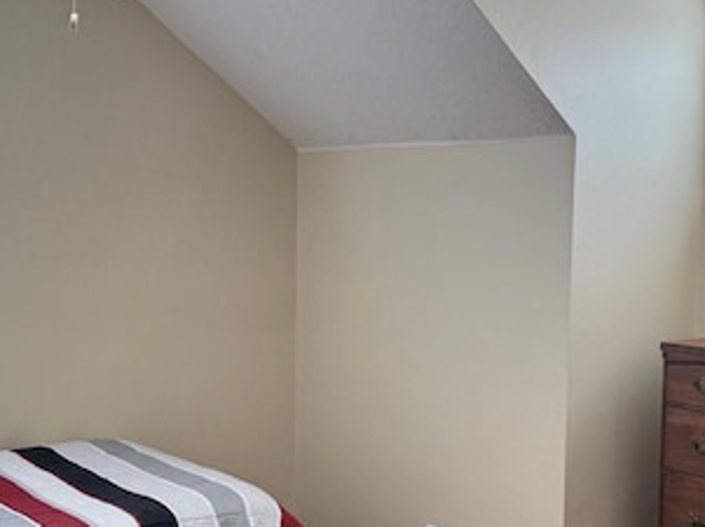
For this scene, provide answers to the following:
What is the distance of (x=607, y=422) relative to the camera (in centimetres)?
307

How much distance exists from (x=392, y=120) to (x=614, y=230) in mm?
792

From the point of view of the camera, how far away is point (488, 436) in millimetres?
3206

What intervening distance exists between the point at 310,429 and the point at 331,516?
33 centimetres

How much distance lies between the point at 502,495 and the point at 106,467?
116 cm

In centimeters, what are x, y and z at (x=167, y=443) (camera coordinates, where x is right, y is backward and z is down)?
(-64, -371, 63)

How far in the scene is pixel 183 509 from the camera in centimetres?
257

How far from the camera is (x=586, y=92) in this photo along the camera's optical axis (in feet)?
9.61

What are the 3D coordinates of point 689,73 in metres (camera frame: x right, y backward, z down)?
(1.03, -3.25, -0.58)

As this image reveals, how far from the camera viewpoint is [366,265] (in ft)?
11.9

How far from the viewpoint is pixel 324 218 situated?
3830 millimetres

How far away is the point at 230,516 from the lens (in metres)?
2.60

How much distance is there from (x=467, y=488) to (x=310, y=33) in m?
1.46

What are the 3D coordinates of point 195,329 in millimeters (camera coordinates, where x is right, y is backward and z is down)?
(-539, -3729, 229)

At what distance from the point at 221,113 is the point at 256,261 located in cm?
53

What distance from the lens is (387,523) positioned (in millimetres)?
3584

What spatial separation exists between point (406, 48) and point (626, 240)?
842mm

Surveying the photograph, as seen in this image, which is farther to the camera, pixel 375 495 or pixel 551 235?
pixel 375 495

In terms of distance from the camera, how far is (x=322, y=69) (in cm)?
334

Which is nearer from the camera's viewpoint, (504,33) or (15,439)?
(504,33)
